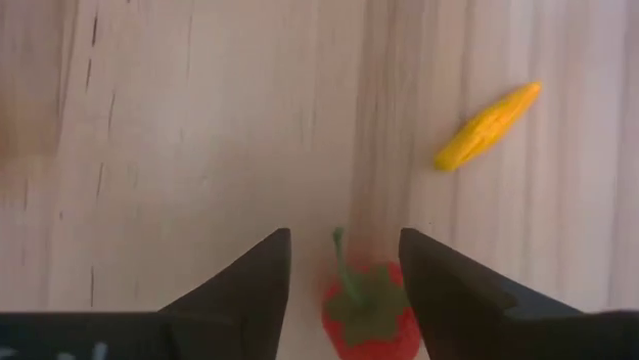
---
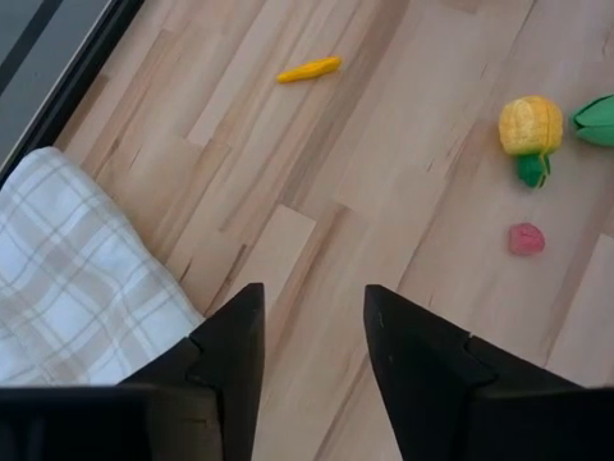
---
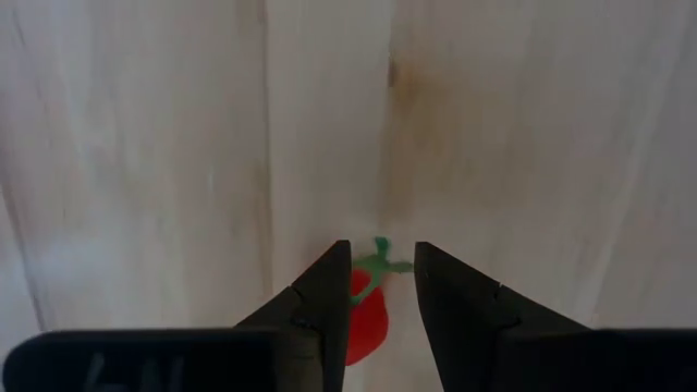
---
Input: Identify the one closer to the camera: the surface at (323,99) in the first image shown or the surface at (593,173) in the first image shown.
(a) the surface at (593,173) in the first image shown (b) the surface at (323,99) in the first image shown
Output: (b)
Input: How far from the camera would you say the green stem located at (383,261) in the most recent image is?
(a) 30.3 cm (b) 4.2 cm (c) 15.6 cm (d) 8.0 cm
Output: (c)
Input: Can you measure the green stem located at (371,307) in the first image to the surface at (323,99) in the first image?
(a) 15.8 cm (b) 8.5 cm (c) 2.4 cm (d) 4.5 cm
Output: (b)
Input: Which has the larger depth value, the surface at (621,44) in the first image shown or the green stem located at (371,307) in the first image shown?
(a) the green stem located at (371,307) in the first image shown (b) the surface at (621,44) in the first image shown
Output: (b)
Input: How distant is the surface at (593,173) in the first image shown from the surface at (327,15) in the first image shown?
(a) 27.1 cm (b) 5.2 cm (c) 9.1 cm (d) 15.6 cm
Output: (d)
